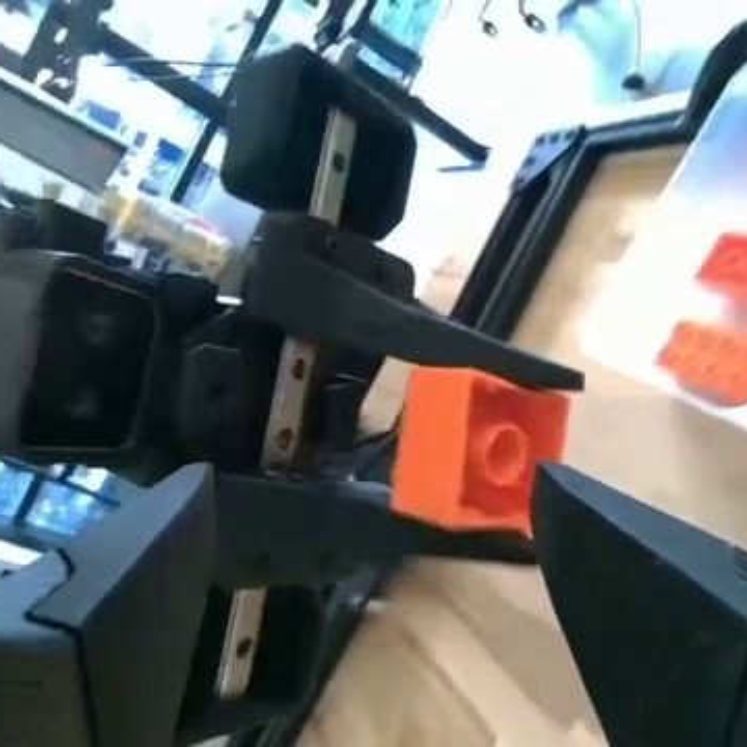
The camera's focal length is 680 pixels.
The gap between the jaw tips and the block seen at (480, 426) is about 52 mm.
